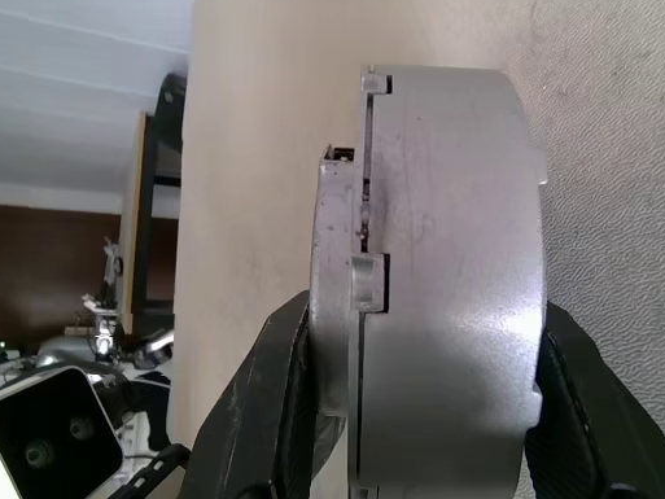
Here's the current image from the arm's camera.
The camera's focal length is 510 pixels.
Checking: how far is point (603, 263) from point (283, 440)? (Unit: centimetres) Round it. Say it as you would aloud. Eight centimetres
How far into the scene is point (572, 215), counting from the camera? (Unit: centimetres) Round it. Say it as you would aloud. Eleven centimetres
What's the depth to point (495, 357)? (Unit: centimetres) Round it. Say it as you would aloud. Seven centimetres
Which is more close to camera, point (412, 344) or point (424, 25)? Point (412, 344)
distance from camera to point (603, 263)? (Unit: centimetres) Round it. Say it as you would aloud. Eleven centimetres
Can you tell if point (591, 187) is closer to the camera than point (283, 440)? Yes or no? No
